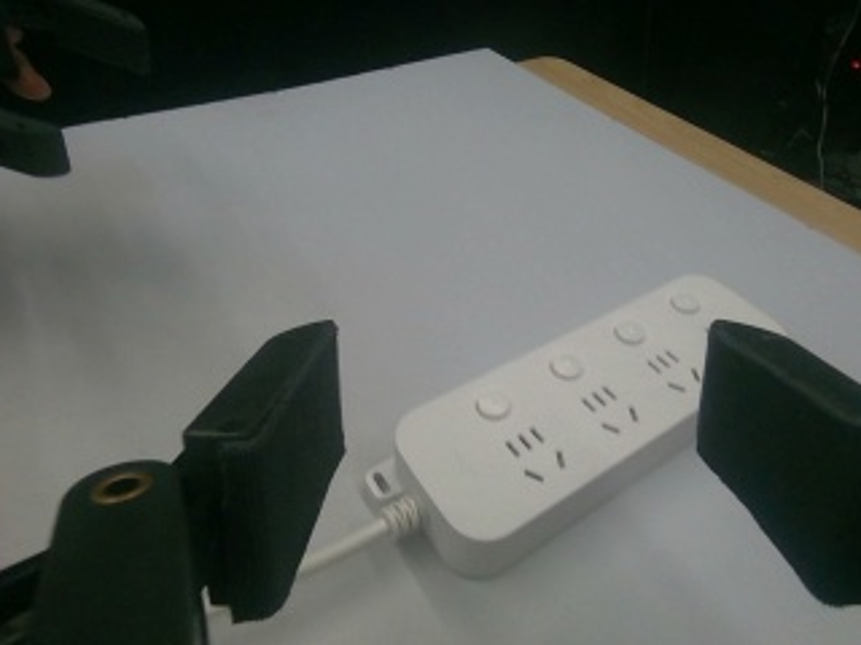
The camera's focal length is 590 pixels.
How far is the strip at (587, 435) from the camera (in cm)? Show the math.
Actual size ≈ 7.1 cm
Edge pixels: (532, 354), (623, 487)
Apparent size = √((623 − 532)² + (487 − 354)²) = 161 px
Distance from the camera = focal length × actual size / apparent size = 590 × 7.1 / 161 = 26.0 cm
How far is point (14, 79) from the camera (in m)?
0.29
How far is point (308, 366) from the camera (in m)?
0.08
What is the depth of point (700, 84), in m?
2.04
